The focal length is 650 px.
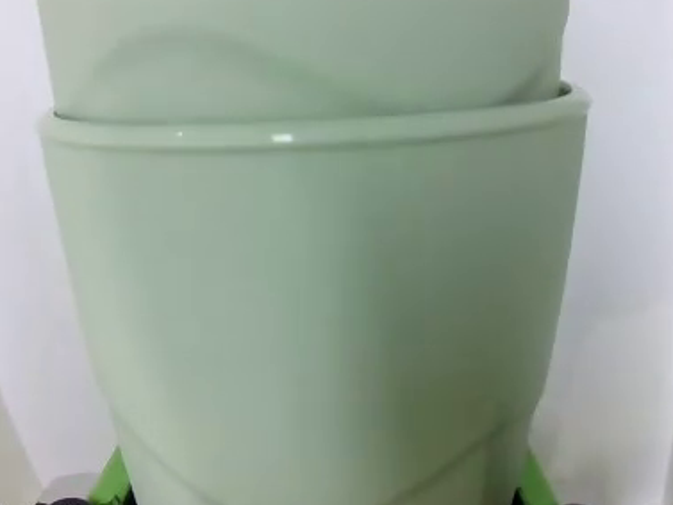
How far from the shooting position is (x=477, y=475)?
0.272ft

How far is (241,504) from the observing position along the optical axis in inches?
3.03

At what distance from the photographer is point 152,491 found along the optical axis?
0.275ft

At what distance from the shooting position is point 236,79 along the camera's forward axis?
0.055 meters
